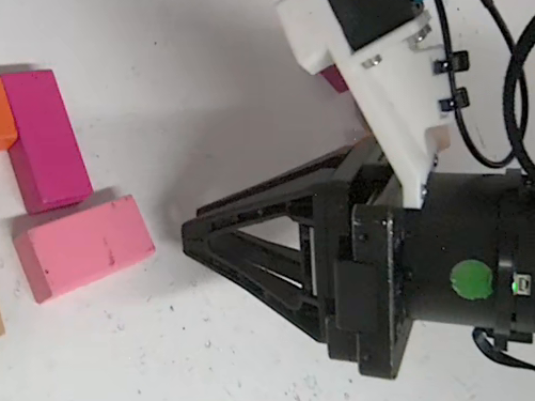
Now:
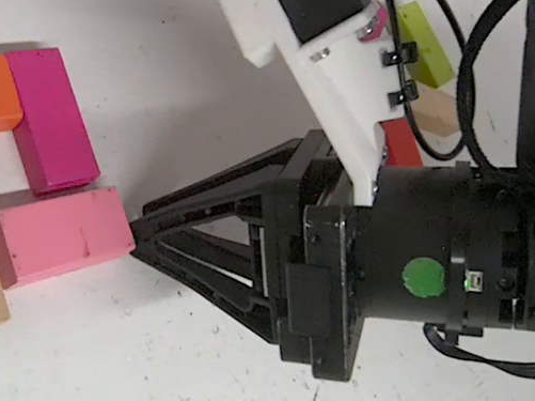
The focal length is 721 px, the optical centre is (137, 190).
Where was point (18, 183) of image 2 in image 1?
[13, 201]
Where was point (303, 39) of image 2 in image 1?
moved
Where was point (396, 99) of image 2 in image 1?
moved
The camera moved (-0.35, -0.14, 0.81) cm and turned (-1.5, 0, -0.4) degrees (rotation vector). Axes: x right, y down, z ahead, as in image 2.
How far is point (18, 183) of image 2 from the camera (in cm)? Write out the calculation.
Same point in image 1: (13, 201)
Lens distortion: small
Without the rotation = (13, 201) rotated by (1.5, 0, 0.4) degrees = (13, 181)
Parallax in x = 13 - 18 = -5 px, too small to triangulate
Estimated depth ≈ 31.5 cm
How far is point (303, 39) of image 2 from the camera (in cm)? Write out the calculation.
Same point in image 1: it moved, so can't triangulate
Estimated depth ≈ 26.1 cm
